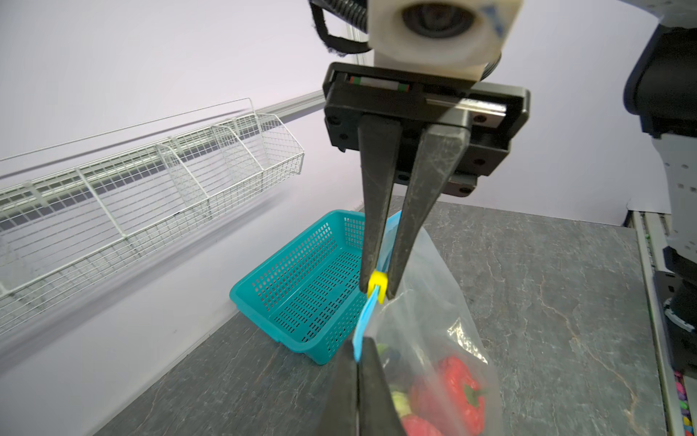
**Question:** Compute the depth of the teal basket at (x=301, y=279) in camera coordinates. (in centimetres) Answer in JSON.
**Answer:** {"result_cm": 63.3}

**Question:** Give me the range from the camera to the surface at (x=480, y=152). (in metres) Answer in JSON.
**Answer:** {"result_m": 0.134}

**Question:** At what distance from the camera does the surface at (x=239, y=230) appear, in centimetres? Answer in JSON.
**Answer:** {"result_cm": 62.9}

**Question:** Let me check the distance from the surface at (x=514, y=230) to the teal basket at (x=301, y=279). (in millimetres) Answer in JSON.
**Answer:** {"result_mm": 562}

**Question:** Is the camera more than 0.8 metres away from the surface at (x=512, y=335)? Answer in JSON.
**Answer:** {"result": false}

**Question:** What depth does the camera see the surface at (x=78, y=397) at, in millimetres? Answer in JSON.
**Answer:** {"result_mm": 441}

